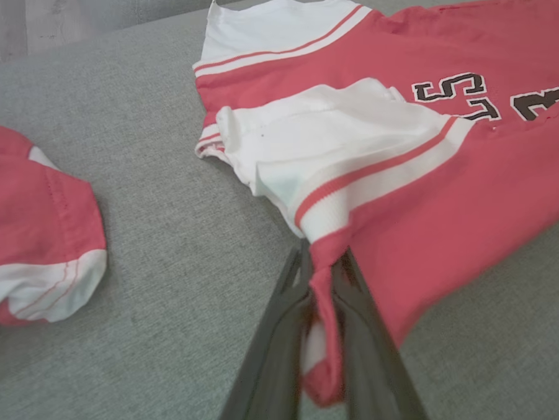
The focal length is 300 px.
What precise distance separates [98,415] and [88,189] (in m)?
0.108

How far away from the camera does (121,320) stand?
14.3 centimetres

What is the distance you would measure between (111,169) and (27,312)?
8.8 cm

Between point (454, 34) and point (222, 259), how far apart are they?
0.275 metres

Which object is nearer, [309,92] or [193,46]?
[309,92]

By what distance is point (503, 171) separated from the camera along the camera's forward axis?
0.148 m

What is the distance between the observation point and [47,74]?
0.860 feet

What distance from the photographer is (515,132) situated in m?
0.175

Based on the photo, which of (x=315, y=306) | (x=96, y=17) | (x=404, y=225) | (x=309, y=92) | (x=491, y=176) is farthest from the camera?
(x=96, y=17)

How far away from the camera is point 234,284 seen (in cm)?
14.8

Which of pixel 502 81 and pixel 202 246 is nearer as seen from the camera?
pixel 202 246

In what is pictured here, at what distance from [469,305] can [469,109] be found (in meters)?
0.140

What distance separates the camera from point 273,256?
155mm

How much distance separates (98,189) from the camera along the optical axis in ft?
0.597

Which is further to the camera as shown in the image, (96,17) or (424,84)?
(96,17)

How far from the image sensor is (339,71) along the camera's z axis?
8.71 inches

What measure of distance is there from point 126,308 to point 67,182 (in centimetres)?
7.4

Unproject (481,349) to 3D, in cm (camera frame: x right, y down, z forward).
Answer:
(9.5, 6.6, 12.8)

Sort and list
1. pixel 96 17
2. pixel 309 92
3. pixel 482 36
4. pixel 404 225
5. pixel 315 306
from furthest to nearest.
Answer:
pixel 96 17, pixel 482 36, pixel 309 92, pixel 404 225, pixel 315 306

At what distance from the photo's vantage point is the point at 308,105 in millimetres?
180

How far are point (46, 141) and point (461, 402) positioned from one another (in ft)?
0.899

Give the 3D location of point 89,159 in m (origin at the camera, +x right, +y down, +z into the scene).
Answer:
(-0.113, -0.030, 0.195)

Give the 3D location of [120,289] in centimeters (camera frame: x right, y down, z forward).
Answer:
(-7.5, 3.8, 15.0)
